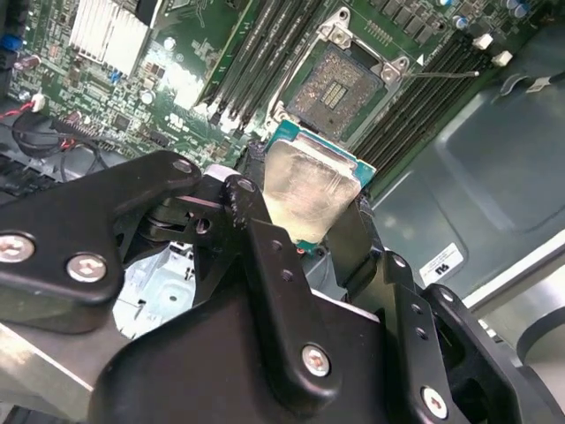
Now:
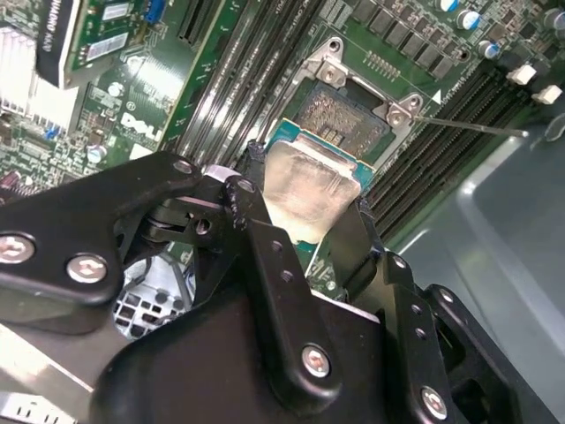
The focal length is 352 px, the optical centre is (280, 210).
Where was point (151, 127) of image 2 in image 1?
[194, 76]
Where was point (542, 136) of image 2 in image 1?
[499, 93]
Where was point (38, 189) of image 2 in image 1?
[93, 129]
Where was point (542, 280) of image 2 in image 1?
[490, 190]
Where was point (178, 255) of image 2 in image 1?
hidden
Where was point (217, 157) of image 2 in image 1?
[245, 103]
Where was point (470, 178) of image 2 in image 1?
[446, 129]
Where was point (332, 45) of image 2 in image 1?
[341, 14]
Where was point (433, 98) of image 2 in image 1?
[417, 60]
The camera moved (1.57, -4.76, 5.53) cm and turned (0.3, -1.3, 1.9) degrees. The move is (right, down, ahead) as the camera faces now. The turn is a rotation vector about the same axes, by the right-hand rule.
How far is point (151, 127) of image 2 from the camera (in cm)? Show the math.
Match in image 1: (194, 76)
Lens distortion: small
With the camera's turn undone = (194, 76) rotated by (-0.3, 1.3, -1.9) degrees = (198, 82)
Disparity in x = 198 - 151 = 47 px
Pixels from centre = 198 - 280 = -82 px
Depth = (focal length * move right - pixels from centre * move ahead) / disparity = (352 * 1.57 - (-82) * 5.53) / 47 = (552.64 - (-453.46)) / 47 = 1006.1 / 47 = 21.4 cm
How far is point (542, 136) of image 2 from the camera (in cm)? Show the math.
Match in image 1: (499, 93)
Lens distortion: small
With the camera's turn undone = (499, 93) rotated by (-0.3, 1.3, -1.9) degrees = (506, 86)
Disparity in y = 86 - 136 = -50 px
Pixels from centre = 86 - 210 = -124 px
Depth = (focal length * move down - pixels from centre * move ahead) / disparity = (352 * (-4.76) - (-124) * 5.53) / (-50) = (-1675.52 - (-685.72)) / (-50) = -989.8 / (-50) = 19.8 cm
